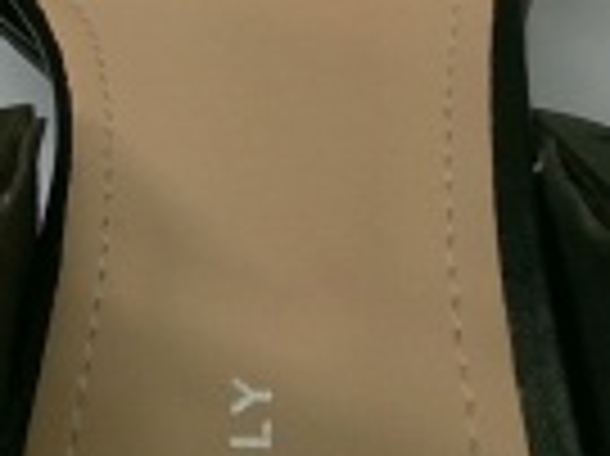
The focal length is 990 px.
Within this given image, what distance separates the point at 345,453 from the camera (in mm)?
80

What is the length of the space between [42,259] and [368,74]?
35 mm

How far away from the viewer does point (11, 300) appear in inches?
3.18

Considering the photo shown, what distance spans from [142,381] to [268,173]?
0.073 ft

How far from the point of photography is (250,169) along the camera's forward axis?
3.56 inches

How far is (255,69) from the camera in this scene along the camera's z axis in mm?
95

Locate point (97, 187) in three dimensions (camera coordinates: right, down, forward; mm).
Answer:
(-19, -4, 89)

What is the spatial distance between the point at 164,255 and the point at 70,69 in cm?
2.2

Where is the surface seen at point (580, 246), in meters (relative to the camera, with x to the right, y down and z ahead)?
(0.023, 0.001, 0.085)

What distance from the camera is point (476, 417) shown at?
82 mm

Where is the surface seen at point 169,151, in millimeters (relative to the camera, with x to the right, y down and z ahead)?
(-13, -7, 91)

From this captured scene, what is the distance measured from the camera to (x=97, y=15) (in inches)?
3.88

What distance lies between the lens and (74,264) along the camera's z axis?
0.283 feet

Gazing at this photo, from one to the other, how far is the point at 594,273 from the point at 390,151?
2.0 centimetres

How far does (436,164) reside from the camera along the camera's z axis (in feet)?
0.300

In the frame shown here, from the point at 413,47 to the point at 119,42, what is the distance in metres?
0.029

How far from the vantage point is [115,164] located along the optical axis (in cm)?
9.0
